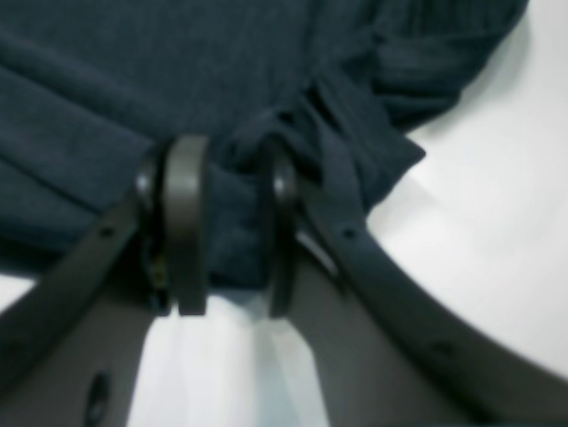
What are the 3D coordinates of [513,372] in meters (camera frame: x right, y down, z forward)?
(0.028, 0.019, 0.056)

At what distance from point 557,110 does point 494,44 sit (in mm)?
66

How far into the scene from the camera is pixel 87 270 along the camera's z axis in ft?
0.229

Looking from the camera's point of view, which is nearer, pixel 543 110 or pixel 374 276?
pixel 374 276

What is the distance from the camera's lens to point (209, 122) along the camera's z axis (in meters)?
0.164

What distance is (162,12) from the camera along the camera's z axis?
0.175 meters

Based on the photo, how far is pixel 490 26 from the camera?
0.746 feet

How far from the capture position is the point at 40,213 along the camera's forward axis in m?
0.130

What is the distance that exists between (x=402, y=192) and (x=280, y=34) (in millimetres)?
89

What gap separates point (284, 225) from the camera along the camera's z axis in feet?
0.297

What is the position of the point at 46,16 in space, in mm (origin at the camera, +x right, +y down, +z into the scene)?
(-97, -81, 159)

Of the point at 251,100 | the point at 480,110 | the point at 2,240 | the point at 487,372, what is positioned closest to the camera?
the point at 487,372

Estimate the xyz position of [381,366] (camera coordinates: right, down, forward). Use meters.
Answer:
(0.014, 0.022, 0.064)

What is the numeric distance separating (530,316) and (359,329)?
16.8 centimetres

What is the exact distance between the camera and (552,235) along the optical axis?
0.723 ft

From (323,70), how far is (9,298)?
0.479ft

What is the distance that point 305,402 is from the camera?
158 millimetres

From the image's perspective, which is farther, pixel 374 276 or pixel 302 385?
pixel 302 385

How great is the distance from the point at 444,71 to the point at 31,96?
0.173m

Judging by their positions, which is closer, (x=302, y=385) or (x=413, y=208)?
(x=302, y=385)

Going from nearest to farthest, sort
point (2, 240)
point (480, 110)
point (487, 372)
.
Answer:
point (487, 372) < point (2, 240) < point (480, 110)

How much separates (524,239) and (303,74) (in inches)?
5.14

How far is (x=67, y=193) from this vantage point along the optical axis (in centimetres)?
13.5
